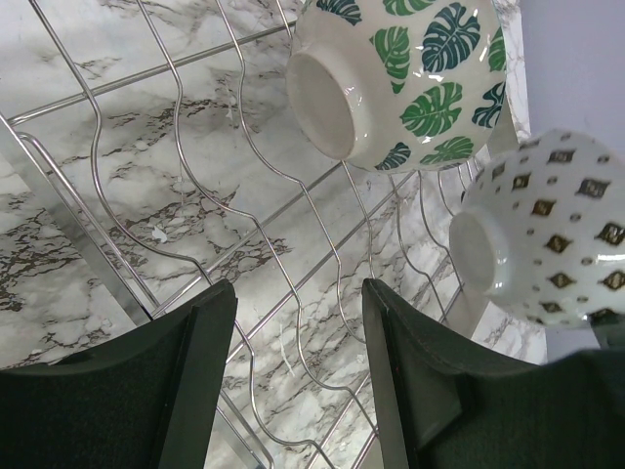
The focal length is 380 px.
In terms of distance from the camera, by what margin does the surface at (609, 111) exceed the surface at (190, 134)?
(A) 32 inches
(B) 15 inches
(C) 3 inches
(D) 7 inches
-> (B) 15 inches
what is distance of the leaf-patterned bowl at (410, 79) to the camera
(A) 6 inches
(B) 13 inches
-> (A) 6 inches
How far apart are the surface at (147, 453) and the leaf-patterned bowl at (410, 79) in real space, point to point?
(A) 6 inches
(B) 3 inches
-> (A) 6 inches
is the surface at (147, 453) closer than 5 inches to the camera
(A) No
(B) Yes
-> (B) Yes
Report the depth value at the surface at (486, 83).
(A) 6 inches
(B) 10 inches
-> (A) 6 inches
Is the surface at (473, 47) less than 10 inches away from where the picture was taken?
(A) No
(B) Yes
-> (B) Yes
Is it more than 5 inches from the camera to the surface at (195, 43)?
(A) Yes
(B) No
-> (A) Yes
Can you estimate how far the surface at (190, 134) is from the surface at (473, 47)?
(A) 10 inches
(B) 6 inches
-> (B) 6 inches
